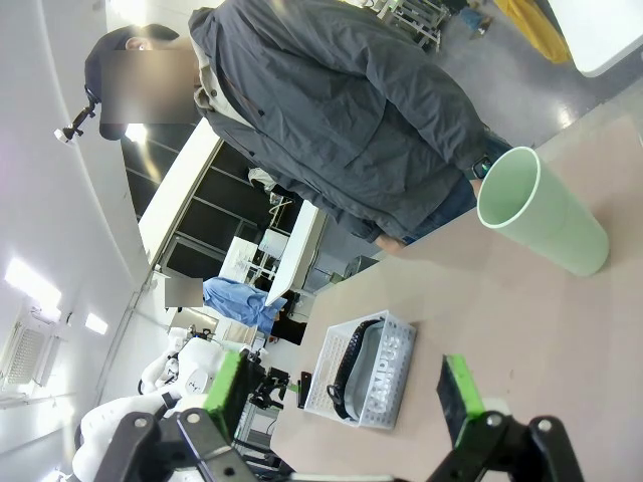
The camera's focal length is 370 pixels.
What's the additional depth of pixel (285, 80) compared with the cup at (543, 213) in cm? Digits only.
33.0
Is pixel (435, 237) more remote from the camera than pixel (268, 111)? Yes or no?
Yes.
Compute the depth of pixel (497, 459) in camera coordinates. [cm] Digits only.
8.7
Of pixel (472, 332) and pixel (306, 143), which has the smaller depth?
pixel (472, 332)
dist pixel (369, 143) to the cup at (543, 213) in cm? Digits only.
44.5
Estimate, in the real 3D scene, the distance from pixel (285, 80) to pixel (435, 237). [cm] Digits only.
47.7
